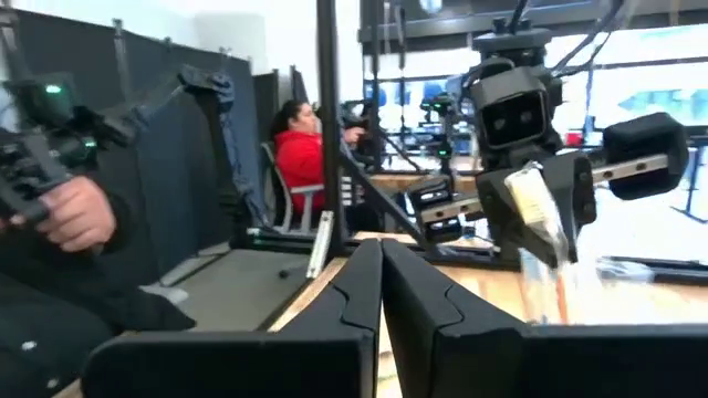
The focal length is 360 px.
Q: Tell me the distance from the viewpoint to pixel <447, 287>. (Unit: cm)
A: 7.2 cm.
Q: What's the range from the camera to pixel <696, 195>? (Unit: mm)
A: 3613 mm.
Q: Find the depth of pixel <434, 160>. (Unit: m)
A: 2.005 m.
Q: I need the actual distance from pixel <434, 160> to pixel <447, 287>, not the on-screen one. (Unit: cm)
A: 199.3 cm.
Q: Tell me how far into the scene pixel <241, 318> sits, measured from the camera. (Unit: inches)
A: 22.7 in.
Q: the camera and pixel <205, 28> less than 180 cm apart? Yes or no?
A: No.
